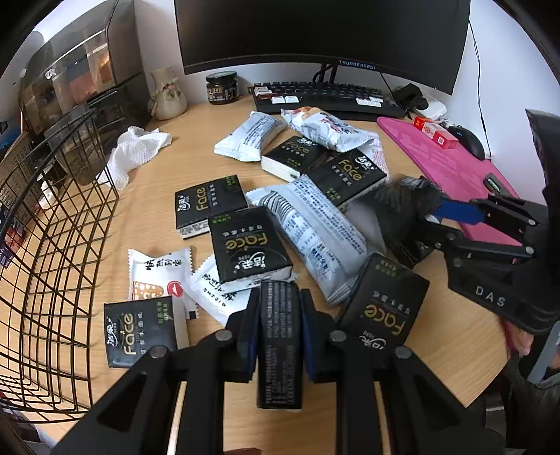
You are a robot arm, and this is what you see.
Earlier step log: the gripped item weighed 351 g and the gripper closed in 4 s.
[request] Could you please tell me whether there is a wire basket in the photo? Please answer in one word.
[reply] Yes
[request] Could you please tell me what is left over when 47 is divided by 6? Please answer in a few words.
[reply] A remainder of 5
[request] what is distance of the black tissue pack at pixel (280, 350) to the camera
[reply] That's 8.5 cm.
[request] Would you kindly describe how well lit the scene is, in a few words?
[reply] Brightly and clearly lit
[request] Between the spot at (357, 99) and the black tissue pack at pixel (280, 350), how far is it?
[reply] About 42.8 cm, straight-line.
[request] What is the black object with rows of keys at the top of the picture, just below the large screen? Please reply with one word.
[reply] Keyboard
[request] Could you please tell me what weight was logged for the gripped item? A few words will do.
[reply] 351 g
